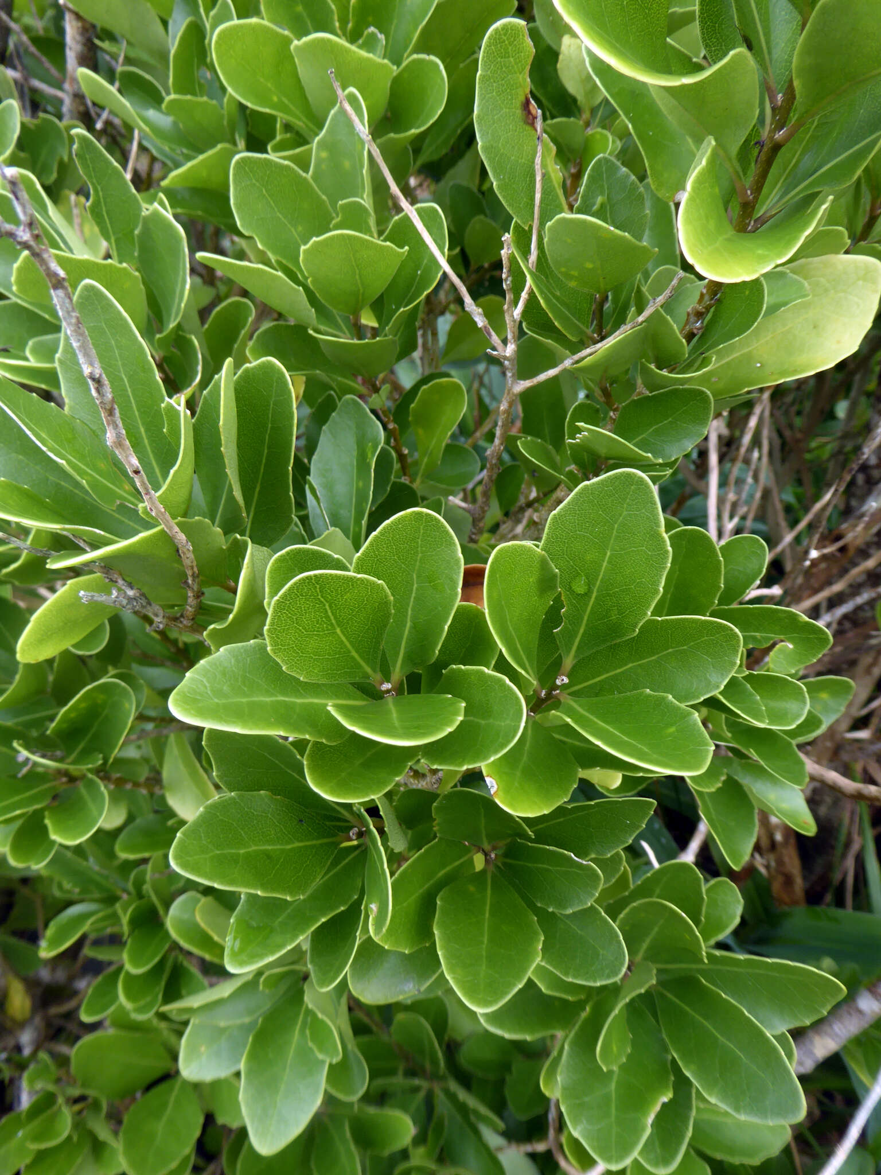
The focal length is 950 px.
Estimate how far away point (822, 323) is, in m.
0.285
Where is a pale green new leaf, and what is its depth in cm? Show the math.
Position in the image: (607, 560)
Endpoints: (568, 671), (624, 469)
Apparent size = √((624 − 568)² + (671 − 469)²) = 210 px
Physical size ≈ 6.0 cm
Distance from the camera = focal length × physical size / apparent size = 950 × 6.0 / 210 = 27.1 cm
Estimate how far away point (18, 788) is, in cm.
40.0
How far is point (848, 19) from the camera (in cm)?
23.3
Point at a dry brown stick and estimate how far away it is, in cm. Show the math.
Position in the image: (414, 220)
Endpoints: (328, 72), (502, 354)
Apparent size = √((502 − 328)² + (354 − 72)²) = 331 px
Physical size ≈ 10.2 cm
Distance from the camera = focal length × physical size / apparent size = 950 × 10.2 / 331 = 29.3 cm
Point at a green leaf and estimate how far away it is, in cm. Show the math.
Position in the image: (514, 125)
Endpoints: (495, 26), (530, 224)
Apparent size = √((530 − 495)² + (224 − 26)²) = 201 px
Physical size ≈ 6.1 cm
Distance from the camera = focal length × physical size / apparent size = 950 × 6.1 / 201 = 28.8 cm
